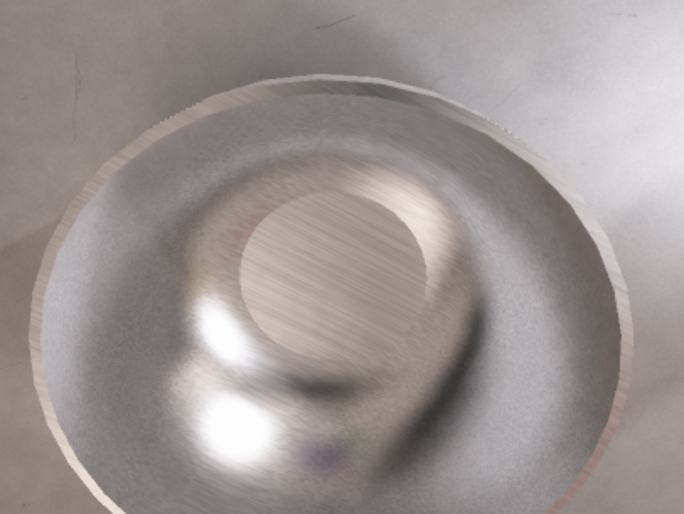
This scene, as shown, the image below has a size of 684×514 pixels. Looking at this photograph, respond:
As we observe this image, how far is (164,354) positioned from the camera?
0.823 ft

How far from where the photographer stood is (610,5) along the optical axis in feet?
0.738

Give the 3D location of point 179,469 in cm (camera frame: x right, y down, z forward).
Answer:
(-5.2, 6.8, 24.6)

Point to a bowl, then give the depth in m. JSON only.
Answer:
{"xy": [331, 331], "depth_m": 0.265}

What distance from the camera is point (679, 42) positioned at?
0.229 meters

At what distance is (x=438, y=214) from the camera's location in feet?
0.802

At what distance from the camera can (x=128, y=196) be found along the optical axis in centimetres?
21.2

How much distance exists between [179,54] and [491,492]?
0.535ft

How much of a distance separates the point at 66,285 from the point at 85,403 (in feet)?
0.126

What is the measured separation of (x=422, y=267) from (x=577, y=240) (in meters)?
0.063

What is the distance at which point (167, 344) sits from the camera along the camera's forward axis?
0.252m

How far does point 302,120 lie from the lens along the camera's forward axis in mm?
218

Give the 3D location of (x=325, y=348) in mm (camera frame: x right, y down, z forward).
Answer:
(-6, 31, 268)

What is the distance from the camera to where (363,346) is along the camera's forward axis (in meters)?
0.267
